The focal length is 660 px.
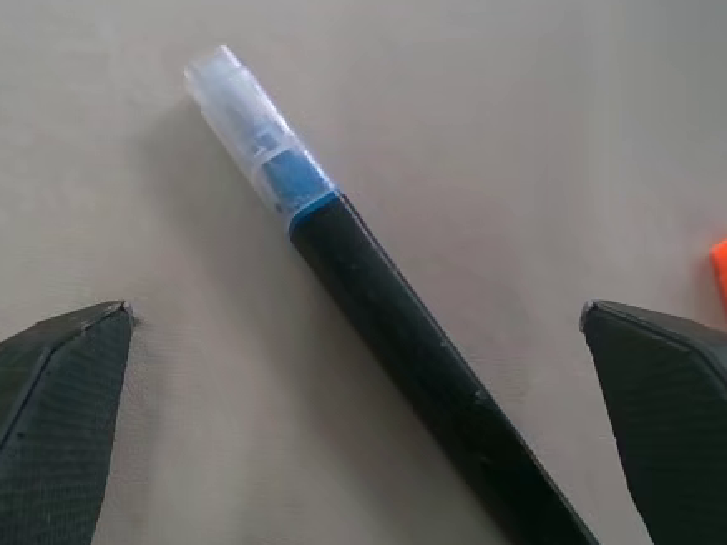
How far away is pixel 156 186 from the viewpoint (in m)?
0.106

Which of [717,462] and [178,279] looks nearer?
[717,462]

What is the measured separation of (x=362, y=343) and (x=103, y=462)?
0.045 meters

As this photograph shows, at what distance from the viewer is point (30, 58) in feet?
0.350

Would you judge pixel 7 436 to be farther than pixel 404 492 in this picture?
No

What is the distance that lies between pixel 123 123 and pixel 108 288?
0.094 ft

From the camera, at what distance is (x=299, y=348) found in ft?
0.343

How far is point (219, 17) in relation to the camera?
11.8cm

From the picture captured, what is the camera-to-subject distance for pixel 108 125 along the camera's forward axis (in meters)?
0.107

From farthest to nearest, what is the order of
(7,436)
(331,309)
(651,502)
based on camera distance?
(331,309) > (651,502) > (7,436)

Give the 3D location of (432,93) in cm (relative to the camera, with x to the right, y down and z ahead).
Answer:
(1.3, -3.3, 12.6)

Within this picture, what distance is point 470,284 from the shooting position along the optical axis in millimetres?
115

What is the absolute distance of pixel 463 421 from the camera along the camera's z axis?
10.1cm

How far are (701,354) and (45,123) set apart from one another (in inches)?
3.94

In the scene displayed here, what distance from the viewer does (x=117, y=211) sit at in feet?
0.340

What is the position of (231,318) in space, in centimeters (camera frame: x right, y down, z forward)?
(-2.1, 0.7, 10.3)

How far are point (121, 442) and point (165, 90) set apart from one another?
59 mm

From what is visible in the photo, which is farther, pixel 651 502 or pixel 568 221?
pixel 568 221

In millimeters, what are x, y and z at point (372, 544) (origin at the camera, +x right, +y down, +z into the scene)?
(1, 41, 98)

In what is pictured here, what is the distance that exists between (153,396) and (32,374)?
3.2 cm

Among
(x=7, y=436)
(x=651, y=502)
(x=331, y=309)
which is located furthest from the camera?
(x=331, y=309)

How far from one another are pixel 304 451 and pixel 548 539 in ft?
0.128

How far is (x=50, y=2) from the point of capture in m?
0.110
